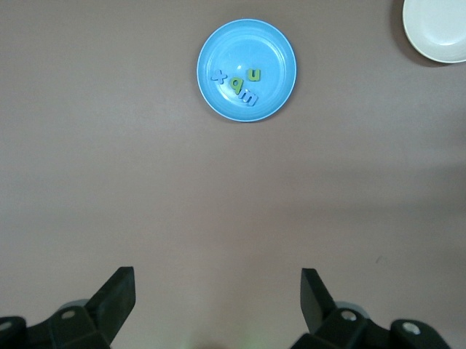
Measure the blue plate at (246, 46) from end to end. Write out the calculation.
True size ≈ 19.9 cm
Edges: (246, 19), (246, 121)
Apparent size = 121 - 19 = 102 px
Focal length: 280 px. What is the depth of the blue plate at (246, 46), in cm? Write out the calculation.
Distance = focal length * true size / apparent size = 280 * 19.9 / 102 = 54.6 cm
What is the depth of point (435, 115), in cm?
58.1
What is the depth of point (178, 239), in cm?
65.3
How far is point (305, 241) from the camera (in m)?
0.637
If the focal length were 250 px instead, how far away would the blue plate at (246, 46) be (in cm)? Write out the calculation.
Distance = focal length * true size / apparent size = 250 * 19.9 / 102 = 48.8 cm
